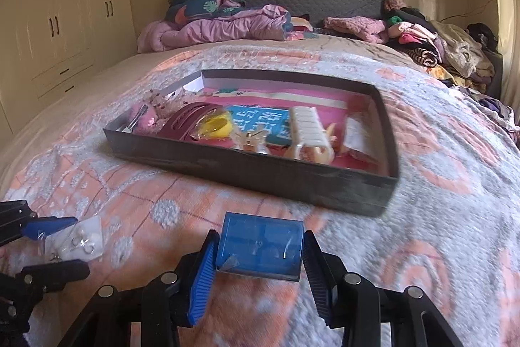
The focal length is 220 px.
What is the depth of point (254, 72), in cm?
33.3
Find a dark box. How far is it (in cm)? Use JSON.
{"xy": [355, 191], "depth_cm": 13.9}
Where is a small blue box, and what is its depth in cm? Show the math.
Pixel: (255, 246)
Opposite edges: (220, 241), (301, 251)
Span in pixels = sqrt((301 - 220)**2 + (251 - 241)**2) = 82 px
True span ~ 4.0 cm
Depth = focal length * true span / span in pixels = 220 * 4.0 / 82 = 10.7 cm
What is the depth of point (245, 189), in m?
0.176
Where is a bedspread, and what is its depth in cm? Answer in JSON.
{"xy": [440, 244], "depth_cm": 11.8}
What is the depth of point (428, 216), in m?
0.137
